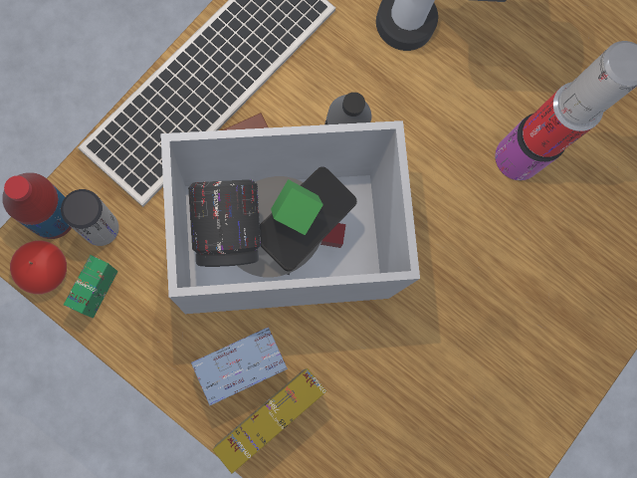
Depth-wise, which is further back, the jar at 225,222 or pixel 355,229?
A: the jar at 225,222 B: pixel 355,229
B: pixel 355,229
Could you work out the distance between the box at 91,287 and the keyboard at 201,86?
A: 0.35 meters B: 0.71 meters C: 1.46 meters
A: 0.35 meters
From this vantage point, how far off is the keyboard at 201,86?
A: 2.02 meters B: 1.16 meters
B: 1.16 meters
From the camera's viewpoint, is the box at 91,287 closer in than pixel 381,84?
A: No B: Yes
B: Yes
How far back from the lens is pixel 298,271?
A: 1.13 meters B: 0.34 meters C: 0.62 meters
A: 1.13 meters
